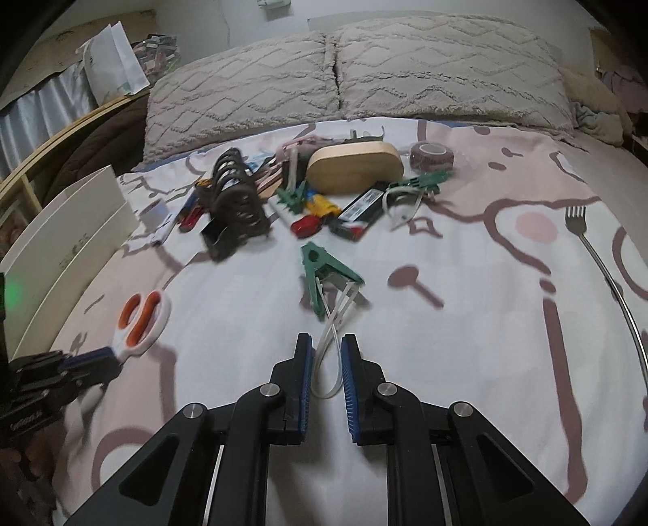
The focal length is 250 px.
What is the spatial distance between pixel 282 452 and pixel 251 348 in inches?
2.23

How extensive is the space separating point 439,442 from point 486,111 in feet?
2.022

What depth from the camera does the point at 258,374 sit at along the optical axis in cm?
11.3

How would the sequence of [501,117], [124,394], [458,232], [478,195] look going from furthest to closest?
1. [501,117]
2. [478,195]
3. [458,232]
4. [124,394]

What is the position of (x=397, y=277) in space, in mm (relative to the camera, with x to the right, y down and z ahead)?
(42, -1, 143)

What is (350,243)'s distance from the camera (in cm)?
17.2

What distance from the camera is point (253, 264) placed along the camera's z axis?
0.561 feet

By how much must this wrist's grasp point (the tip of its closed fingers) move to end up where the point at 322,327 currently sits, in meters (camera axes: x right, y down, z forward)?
(-0.003, -0.011, -0.002)

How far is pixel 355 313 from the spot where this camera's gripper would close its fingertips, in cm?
2.3

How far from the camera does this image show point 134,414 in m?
0.099

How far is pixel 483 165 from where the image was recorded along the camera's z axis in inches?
8.99

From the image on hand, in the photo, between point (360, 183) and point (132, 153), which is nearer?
point (360, 183)

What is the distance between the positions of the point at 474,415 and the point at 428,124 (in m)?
0.348

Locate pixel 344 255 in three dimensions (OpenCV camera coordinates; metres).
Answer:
(0.013, -0.015, 0.164)

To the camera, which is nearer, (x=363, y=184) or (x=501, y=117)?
(x=363, y=184)

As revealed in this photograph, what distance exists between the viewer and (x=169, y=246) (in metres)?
0.227

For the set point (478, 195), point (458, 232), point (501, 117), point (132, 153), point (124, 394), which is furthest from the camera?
point (132, 153)

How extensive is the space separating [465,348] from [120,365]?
0.217m

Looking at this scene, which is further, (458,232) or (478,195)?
(478,195)

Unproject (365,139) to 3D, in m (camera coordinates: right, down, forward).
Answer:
(0.039, -0.137, 0.216)

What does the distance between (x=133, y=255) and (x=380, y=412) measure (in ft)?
1.032

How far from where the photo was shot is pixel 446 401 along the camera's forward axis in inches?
3.52

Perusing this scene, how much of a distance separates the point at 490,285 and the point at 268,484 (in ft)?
0.504

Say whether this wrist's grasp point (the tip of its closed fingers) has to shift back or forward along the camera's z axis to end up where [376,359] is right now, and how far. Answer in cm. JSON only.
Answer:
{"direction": "back", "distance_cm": 1.8}

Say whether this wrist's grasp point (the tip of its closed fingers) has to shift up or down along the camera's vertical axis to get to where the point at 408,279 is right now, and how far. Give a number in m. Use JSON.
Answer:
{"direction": "up", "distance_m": 0.036}

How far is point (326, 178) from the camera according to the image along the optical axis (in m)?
0.216

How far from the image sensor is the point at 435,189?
0.647 feet
